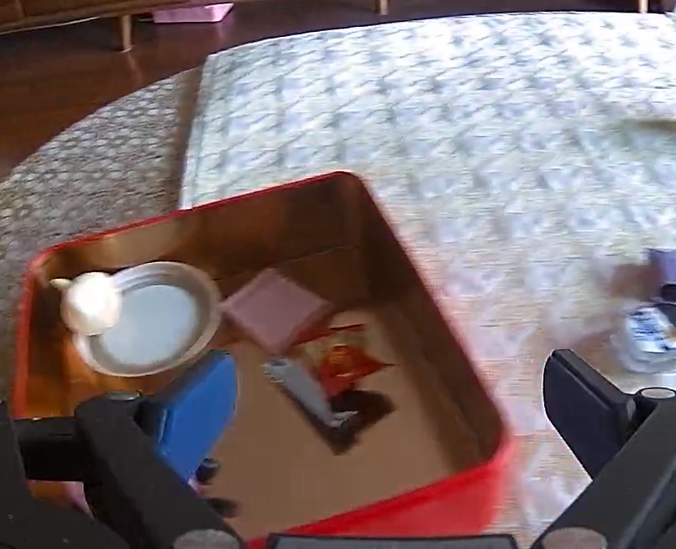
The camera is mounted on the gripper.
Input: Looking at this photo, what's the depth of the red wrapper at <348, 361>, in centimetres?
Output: 28.0cm
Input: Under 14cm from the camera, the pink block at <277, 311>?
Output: No
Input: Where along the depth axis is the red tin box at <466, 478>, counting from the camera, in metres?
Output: 0.198m
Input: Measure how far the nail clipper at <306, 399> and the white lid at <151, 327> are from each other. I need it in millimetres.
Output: 86mm
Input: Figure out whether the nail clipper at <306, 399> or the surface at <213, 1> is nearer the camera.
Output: The nail clipper at <306, 399>
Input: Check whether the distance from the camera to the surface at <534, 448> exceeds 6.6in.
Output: Yes
